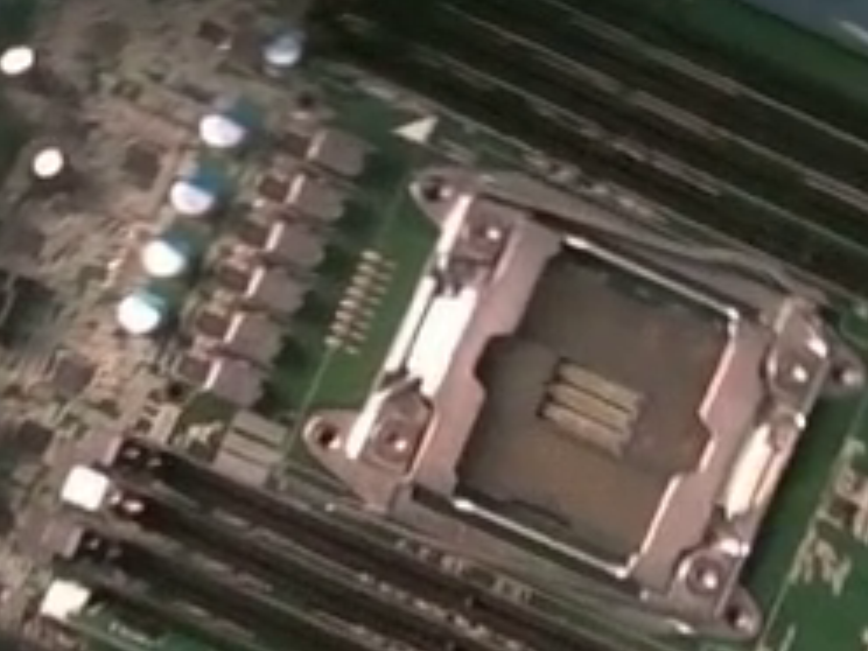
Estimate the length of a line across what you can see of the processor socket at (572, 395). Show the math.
Real size ≈ 8.4 cm
Edge pixels: (400, 335), (783, 470)
Size in pixels = √((783 - 400)² + (470 - 335)²) = 406 px
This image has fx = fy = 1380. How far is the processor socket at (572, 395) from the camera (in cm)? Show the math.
Depth = focal length · real size / size in pixels = 1380 · 8.4 / 406 = 28.6 cm
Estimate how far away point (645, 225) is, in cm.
29.0
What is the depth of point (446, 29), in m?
0.288
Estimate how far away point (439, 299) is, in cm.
28.6
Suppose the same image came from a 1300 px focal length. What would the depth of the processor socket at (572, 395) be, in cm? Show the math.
Depth = focal length · real size / size in pixels = 1300 · 8.4 / 406 = 26.9 cm
